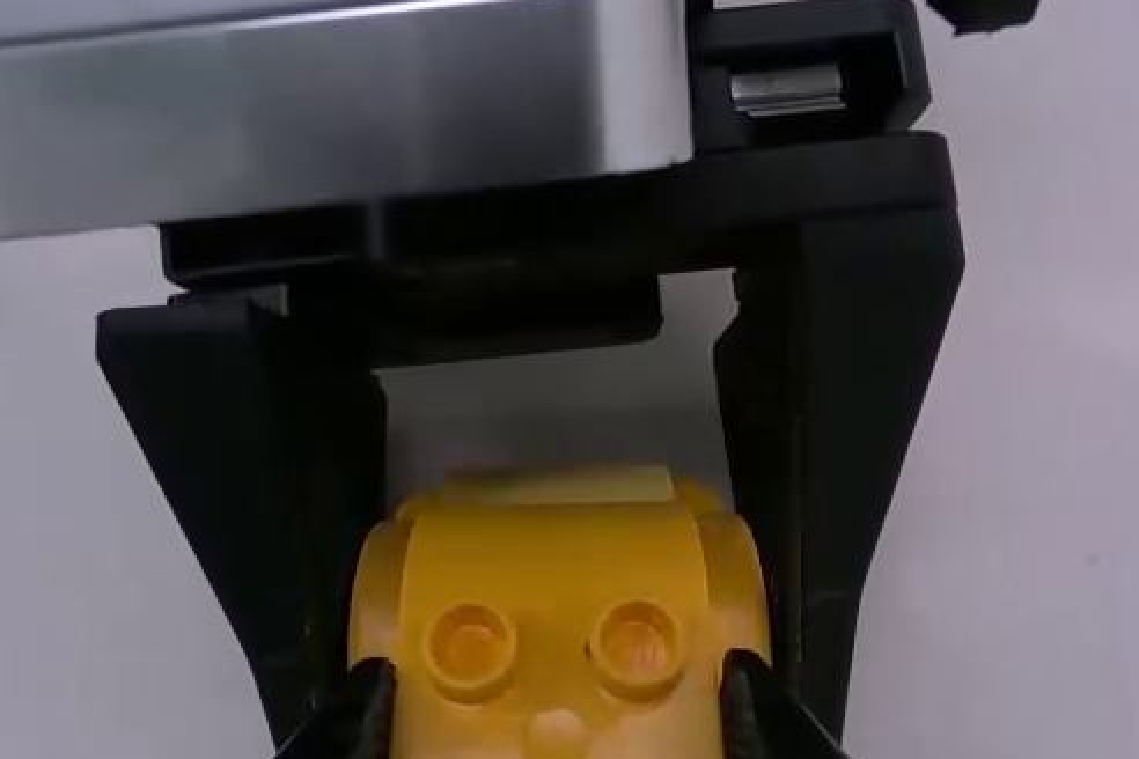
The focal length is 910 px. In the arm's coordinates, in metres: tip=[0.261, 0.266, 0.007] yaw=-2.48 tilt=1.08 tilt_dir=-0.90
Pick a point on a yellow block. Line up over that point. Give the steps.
Yellow block: pixel (556, 609)
Spot straight below the gripper: (565, 709)
Error right in the image ≈ -0.001 m
Error up in the image ≈ 0.007 m
Image right, in the arm's axes = (cos(yaw), sin(yaw)) = (cos(-2.48), sin(-2.48)) = (-0.789, -0.614)
Image up, in the arm's axes = (-sin(yaw), cos(yaw)) = (0.614, -0.789)
Move = error right × image right + error up × image up = -0.001 × (-0.789, -0.614) + 0.007 × (0.614, -0.789) = (0.005, -0.005) m
Target = tip + move = (0.261, 0.266) + (0.005, -0.005) = (0.266, 0.261) m
Length of the move = √(0.005² + (-0.005)²) = 0.007 m
Lined up already (within 0.02 m)? 0.007 < 0.02, so yes
